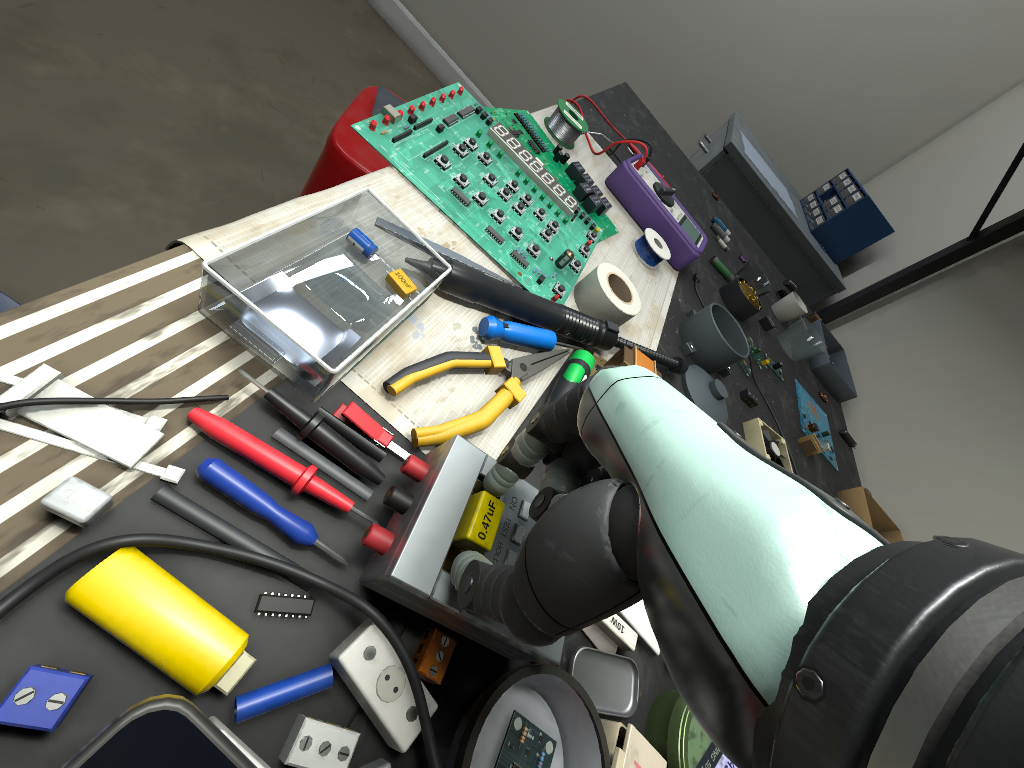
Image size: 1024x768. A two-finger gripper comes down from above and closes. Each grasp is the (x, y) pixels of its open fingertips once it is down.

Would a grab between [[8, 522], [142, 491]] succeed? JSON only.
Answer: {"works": true}

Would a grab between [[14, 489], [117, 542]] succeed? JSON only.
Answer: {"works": false, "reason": "blocked"}

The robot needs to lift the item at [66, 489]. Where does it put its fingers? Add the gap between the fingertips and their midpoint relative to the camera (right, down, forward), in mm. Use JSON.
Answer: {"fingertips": [[27, 550], [127, 467]], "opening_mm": 34, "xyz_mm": [-154, 43, 147]}

